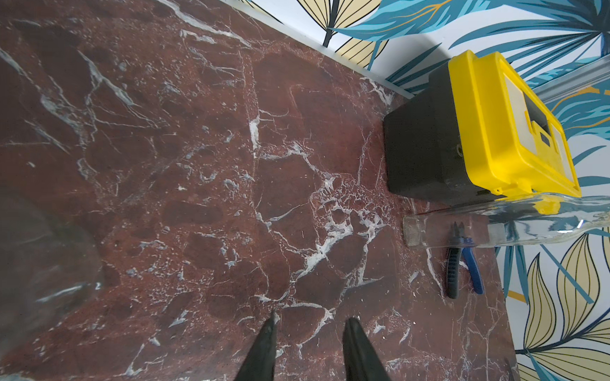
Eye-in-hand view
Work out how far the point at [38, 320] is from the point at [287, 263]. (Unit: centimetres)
about 19.9cm

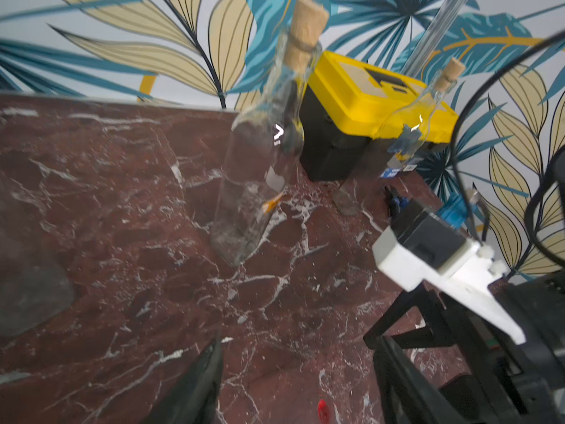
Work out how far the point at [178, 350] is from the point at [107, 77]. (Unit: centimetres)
about 43.9cm

